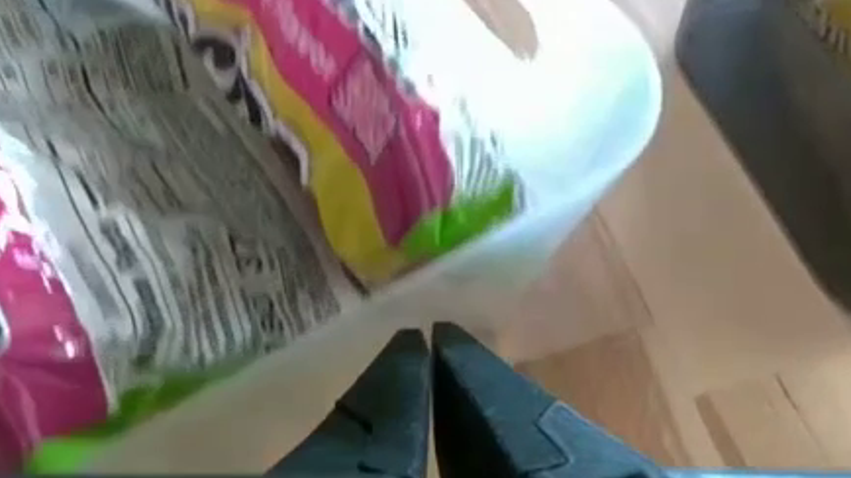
In gripper-forward terms, how far away is the packet seen at [306, 49] from the tips? No need to be exact.
=> About 0.04 m.
hmm, the packet seen at [306, 49]... left of my hand or right?
=> Left.
To get the packet seen at [306, 49] straight ahead of the gripper, up or down in its camera view?
=> Up.
